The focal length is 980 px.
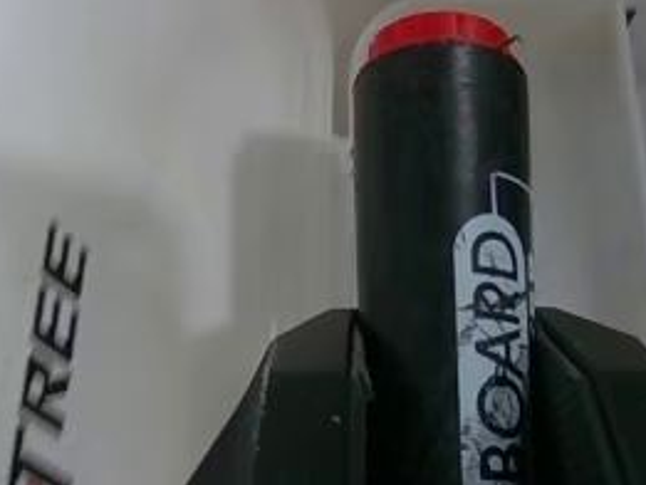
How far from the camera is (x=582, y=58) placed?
17.8 cm

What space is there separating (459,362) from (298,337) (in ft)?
0.05

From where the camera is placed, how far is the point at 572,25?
182 millimetres

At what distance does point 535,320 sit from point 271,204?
8.4cm

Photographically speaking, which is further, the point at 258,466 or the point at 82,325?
the point at 82,325

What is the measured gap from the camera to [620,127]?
0.555ft

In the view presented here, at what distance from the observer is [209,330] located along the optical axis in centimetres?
14.6

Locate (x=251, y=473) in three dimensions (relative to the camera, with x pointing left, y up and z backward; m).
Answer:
(0.005, -0.016, -0.068)

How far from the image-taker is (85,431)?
0.12 meters

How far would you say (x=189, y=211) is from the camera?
0.15 metres

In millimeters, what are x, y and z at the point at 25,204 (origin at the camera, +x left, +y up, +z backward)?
(36, 5, -121)

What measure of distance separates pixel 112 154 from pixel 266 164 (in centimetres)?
3.9

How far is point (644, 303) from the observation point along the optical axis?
0.507ft

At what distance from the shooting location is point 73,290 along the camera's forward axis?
0.407ft

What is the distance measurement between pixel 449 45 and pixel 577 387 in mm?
39

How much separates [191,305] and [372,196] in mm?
55

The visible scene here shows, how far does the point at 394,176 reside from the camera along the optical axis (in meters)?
0.10

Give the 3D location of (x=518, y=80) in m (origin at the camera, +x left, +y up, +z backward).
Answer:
(-0.020, 0.017, -0.100)

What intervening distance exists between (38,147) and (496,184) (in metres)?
0.06
